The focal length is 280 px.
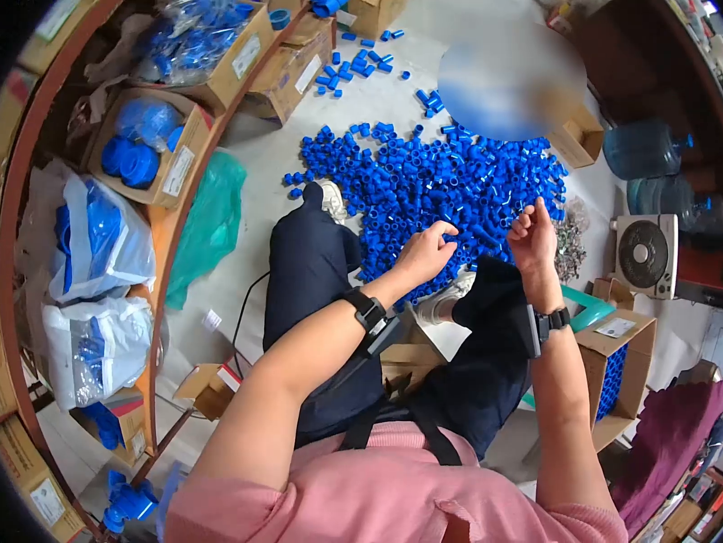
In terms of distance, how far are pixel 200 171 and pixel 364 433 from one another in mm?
566

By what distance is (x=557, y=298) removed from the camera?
0.306 m

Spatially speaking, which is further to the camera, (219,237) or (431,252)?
(219,237)

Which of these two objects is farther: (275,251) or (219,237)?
(219,237)

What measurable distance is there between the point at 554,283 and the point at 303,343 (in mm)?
331

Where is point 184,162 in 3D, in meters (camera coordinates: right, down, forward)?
(-0.348, -0.208, 0.429)

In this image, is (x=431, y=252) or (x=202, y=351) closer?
(x=431, y=252)

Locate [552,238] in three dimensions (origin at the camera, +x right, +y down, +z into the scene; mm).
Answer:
(270, -48, 326)

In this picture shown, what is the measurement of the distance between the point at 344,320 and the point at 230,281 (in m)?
0.648

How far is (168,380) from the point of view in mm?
820

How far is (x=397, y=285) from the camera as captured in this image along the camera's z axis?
14.17 inches

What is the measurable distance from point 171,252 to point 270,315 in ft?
1.075

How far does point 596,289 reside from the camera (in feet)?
2.840

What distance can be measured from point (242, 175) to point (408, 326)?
2.303ft

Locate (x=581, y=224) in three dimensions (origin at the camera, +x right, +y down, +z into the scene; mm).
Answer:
(884, -195, 857)

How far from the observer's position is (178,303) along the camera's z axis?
715mm

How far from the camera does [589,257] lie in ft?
2.896

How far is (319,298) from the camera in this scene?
356 millimetres

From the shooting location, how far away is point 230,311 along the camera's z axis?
844 millimetres

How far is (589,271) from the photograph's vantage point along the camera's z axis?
2.947ft

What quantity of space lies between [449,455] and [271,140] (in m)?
0.910
